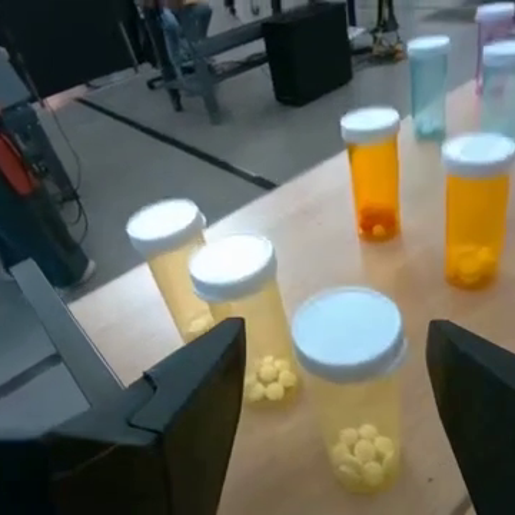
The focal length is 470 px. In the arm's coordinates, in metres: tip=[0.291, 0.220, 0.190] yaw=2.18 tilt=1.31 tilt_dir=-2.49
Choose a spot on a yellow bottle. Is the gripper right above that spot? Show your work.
Yellow bottle: at (351, 386)
Going straight down, the gripper lands at: (350, 367)
Gap right in the picture: about 0.000 m
Gap up in the picture: about -0.002 m
Picture right, in the arm's axes = (cos(yaw), sin(yaw)) = (cos(2.18), sin(2.18)) = (-0.572, 0.820)
Picture up, in the arm's axes = (-sin(yaw), cos(yaw)) = (-0.820, -0.572)
Move = gap right * picture right + gap up * picture up = 0.000 * (-0.572, 0.820) + (-0.002) * (-0.820, -0.572) = (0.002, 0.001) m
Target = tip + move = (0.291, 0.220) + (0.002, 0.001) = (0.293, 0.221) m
Length of the move = sqrt(0.002^2 + 0.001^2) = 0.002 m
Lined up (within 0.02 m)? 0.002 < 0.02, so yes
